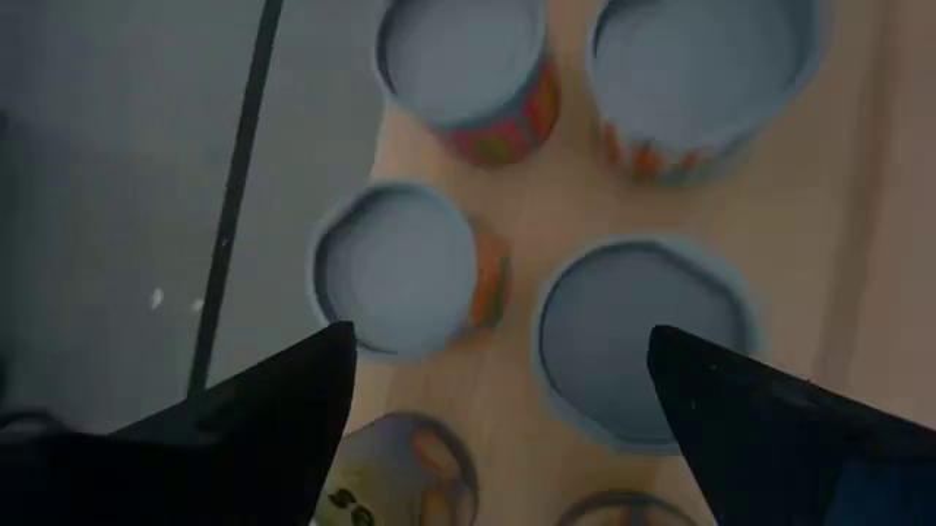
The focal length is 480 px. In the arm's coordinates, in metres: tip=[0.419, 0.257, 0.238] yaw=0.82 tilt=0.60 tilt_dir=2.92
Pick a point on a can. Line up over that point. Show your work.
Can: pixel (462, 59)
Going straight down, the gripper lands at: (568, 348)
Error right in the picture ≈ -0.024 m
Error up in the picture ≈ 0.097 m
Picture right, in the arm's axes = (cos(yaw), sin(yaw)) = (cos(0.82), sin(0.82)) = (0.682, 0.731)
Picture up, in the arm's axes = (-sin(yaw), cos(yaw)) = (-0.731, 0.682)
Move = error right × picture right + error up × picture up = -0.024 × (0.682, 0.731) + 0.097 × (-0.731, 0.682) = (-0.087, 0.049) m
Goal = tip + move = (0.419, 0.257) + (-0.087, 0.049) = (0.332, 0.306) m
Distance to move = √((-0.087)² + 0.049²) = 0.100 m
Already lined up (within 0.02 m)? 0.100 ≥ 0.02, so no
